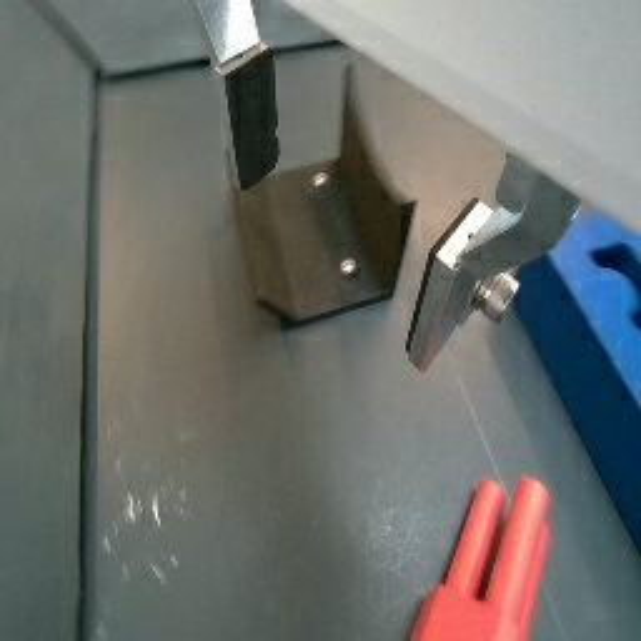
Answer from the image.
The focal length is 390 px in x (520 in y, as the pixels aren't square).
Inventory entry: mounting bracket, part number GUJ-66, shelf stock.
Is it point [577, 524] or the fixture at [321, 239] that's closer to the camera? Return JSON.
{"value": "point [577, 524]"}

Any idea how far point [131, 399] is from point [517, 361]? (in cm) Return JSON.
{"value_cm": 27.0}

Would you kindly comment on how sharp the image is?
The image is a little soft and lacks fine detail.

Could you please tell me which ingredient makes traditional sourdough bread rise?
A sourdough starter

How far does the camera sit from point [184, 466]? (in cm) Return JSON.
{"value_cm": 24.4}

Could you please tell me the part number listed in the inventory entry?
The part number is GUJ-66.

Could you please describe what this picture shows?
A gripper's two metal fingers reach over a grey surface holding a dark angled bracket fastened with two screws, with a red pronged object and a blue block with a cutout nearby.

